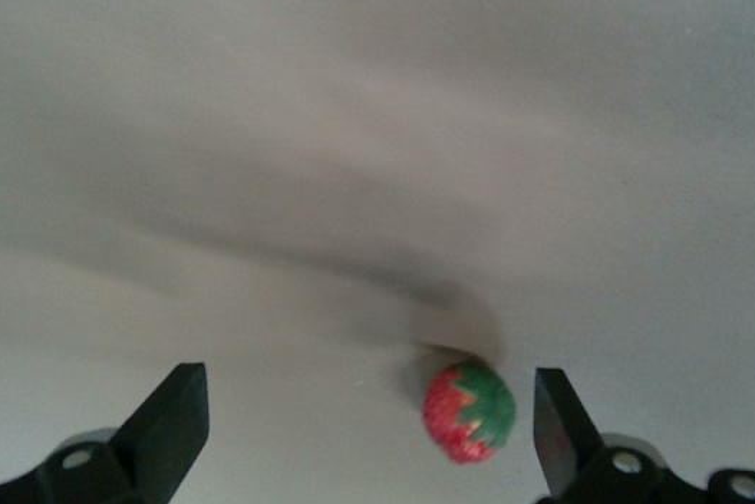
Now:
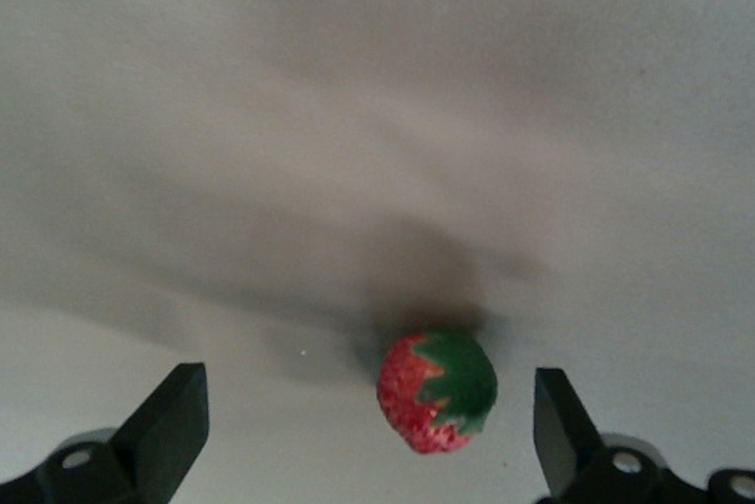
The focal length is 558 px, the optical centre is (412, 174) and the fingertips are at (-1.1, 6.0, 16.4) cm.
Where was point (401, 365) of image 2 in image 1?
[443, 395]
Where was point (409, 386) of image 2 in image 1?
[450, 412]
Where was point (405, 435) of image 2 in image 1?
[446, 450]
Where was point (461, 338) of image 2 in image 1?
[487, 371]
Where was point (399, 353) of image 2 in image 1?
[441, 385]
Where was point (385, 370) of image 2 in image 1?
[429, 399]
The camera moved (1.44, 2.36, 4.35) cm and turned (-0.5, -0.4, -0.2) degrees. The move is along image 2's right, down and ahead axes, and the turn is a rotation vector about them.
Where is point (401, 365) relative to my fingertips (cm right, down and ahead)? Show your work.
Match in image 1: (443, 395)
Lens distortion: small
Without the rotation = (443, 395) rotated by (0.5, 0.4, 0.2) degrees = (446, 390)
Shift in x = 446 − 401 = 45 px
Pixels from centre = 446 − 412 = 34 px
Depth = (focal length × move right − pixels from centre × move ahead) / shift = (558 × 1.44 − 34 × 4.35) / 45 = (803.52 − 147.9) / 45 = 655.62 / 45 = 14.6 cm
Right of the camera = (x − centre x) × depth / focal length = (401 − 412) × 14.6 / 558 = -0.3 cm
Down from the camera = (y − centre y) × depth / focal length = (365 − 174) × 14.6 / 558 = 5.0 cm
Offset = (right, down, depth) − fingertips = (-0.3, 5.0, 14.6) − (-1.1, 6.0, 16.4) = (0.8, -1.0, -1.8) cm
If I closed now, would that point be between the fingertips? maybe
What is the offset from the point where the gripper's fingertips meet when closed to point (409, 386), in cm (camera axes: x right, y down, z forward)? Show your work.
Match in image 1: (450, 412)
Lens distortion: small
Without the rotation = (450, 412) rotated by (0.5, 0.4, 0.2) degrees = (453, 407)
Shift in x = 453 − 409 = 44 px
Pixels from centre = 453 − 412 = 41 px
Depth = (focal length × move right − pixels from centre × move ahead) / shift = (558 × 1.44 − 41 × 4.35) / 44 = (803.52 − 178.35) / 44 = 625.17 / 44 = 14.2 cm
Right of the camera = (x − centre x) × depth / focal length = (409 − 412) × 14.2 / 558 = -0.1 cm
Down from the camera = (y − centre y) × depth / focal length = (386 − 174) × 14.2 / 558 = 5.4 cm
Offset = (right, down, depth) − fingertips = (-0.1, 5.4, 14.2) − (-1.1, 6.0, 16.4) = (1.0, -0.6, -2.2) cm
If I closed now, would that point be between the fingertips? yes
